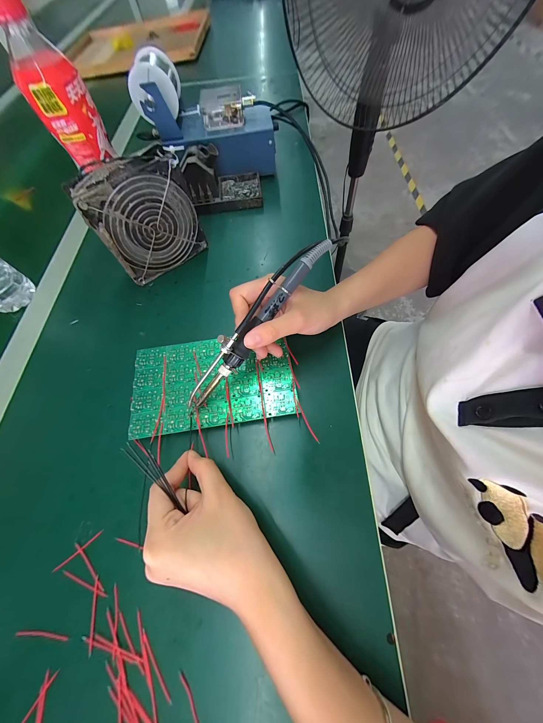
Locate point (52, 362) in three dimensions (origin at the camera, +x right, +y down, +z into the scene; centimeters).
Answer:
(-27.3, 0.1, 29.9)

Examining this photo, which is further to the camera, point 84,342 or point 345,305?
point 84,342

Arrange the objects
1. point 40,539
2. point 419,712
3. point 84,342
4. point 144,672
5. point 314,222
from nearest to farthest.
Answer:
point 144,672 < point 40,539 < point 84,342 < point 314,222 < point 419,712

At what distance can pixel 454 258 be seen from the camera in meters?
0.261

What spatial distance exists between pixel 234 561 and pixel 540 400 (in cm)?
23.3

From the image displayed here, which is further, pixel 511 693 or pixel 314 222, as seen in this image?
pixel 511 693

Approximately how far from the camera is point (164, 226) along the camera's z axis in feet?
1.003

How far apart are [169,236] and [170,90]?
23.3 cm

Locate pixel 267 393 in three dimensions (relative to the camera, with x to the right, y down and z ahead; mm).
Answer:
(-4, 34, 251)

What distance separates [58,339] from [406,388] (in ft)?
1.542

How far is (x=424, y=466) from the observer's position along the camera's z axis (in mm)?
279

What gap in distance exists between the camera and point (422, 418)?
0.968ft

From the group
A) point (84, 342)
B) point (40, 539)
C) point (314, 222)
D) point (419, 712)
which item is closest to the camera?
point (40, 539)

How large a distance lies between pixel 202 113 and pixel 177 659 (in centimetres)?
66.1

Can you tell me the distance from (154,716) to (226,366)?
25.7 cm

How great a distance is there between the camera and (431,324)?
31.0 cm

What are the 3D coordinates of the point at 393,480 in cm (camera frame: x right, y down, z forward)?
(16.6, 16.1, 32.6)

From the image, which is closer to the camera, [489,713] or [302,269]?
[302,269]

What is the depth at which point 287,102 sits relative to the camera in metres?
0.522

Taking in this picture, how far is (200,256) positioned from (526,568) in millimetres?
457

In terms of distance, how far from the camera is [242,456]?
23.7 cm

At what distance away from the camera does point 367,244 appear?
1376 millimetres

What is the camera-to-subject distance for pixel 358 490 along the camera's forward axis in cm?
22.4
